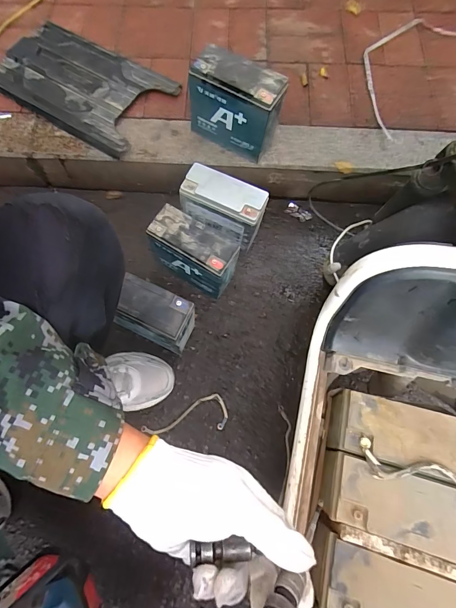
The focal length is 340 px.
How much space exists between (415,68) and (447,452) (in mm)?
884

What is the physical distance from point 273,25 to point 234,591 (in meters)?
1.10

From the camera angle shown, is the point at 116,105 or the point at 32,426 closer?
the point at 32,426

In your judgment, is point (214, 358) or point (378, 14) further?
point (378, 14)

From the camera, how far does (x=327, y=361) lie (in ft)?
1.56

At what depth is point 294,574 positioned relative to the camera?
0.28m

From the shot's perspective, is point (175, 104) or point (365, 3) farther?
point (365, 3)

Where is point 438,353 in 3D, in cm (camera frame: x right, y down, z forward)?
(24.0, 5.5, 42.3)

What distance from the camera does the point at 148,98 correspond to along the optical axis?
749 millimetres

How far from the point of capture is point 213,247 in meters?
0.65

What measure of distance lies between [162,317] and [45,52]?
2.417ft

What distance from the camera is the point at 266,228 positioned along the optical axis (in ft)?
2.84

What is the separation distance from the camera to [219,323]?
30.62 inches

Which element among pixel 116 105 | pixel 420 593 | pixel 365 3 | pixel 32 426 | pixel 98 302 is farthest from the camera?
pixel 365 3

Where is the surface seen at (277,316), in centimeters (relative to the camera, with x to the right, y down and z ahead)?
(10.9, 2.4, 80.0)

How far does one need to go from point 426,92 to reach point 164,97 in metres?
0.63

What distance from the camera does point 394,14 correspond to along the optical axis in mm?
879

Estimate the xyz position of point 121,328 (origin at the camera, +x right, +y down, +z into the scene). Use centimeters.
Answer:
(-24.4, 5.2, 74.6)

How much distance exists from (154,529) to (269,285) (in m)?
0.60

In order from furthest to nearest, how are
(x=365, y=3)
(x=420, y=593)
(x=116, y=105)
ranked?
(x=365, y=3) > (x=116, y=105) > (x=420, y=593)

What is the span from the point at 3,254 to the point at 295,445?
0.40 metres

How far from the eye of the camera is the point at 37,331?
276 millimetres

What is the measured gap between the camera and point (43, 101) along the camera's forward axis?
71.5 cm
